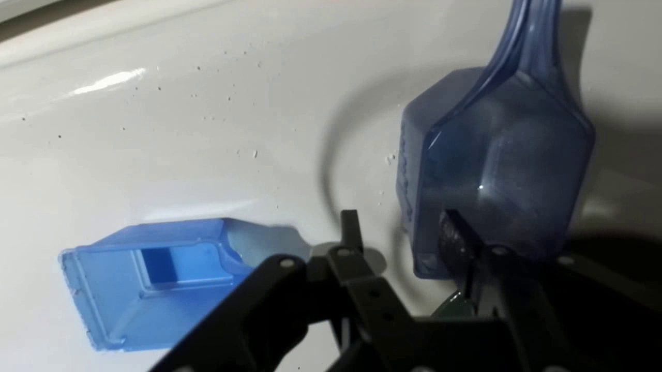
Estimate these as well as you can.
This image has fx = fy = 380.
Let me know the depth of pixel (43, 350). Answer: 10.2 in.
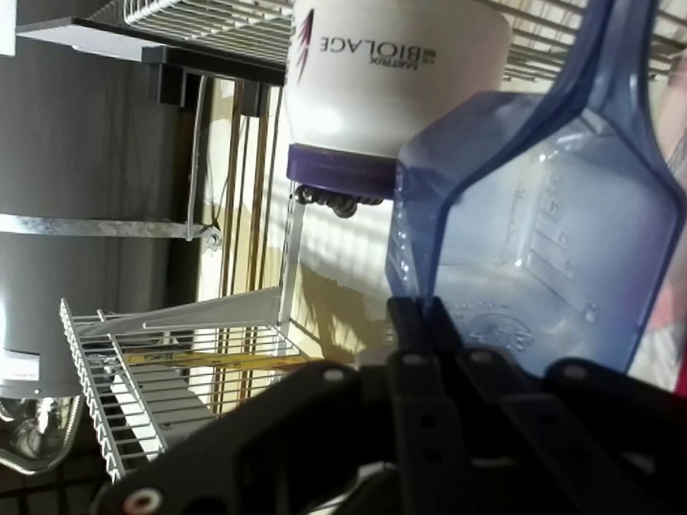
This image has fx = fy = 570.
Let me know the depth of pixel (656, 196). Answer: 6.0 in.
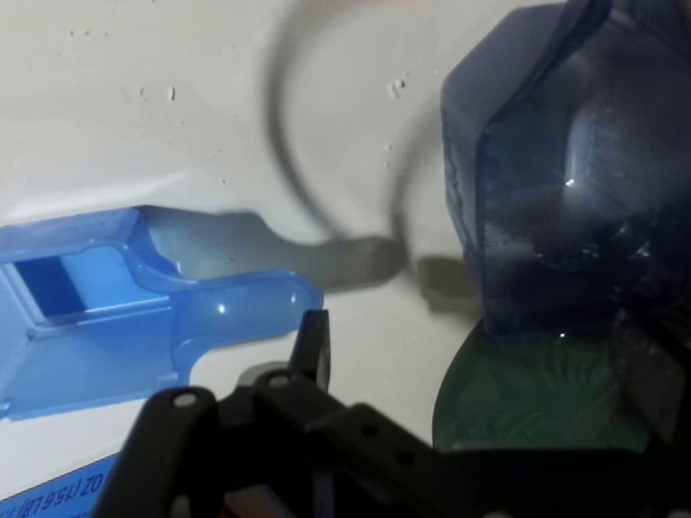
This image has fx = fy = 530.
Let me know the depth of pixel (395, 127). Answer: 7.6 in.
